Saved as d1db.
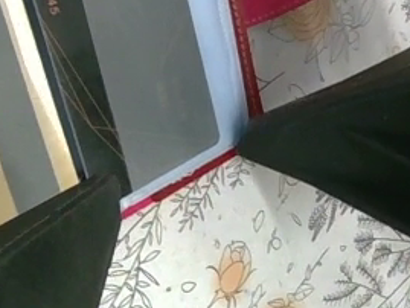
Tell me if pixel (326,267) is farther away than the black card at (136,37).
yep
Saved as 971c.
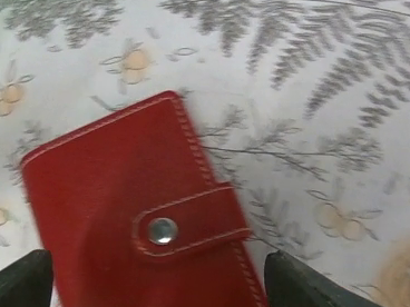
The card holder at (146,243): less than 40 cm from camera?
yep
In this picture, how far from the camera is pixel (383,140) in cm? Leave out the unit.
19.4
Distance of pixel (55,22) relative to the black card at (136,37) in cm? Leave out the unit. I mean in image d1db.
2.7
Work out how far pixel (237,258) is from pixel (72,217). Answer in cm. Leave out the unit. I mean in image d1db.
13.1
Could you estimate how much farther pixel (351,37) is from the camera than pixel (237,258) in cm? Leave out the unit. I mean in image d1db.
4.4
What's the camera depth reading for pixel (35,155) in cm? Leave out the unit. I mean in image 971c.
18.9
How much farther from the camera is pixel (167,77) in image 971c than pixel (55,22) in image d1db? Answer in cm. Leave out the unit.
3.0
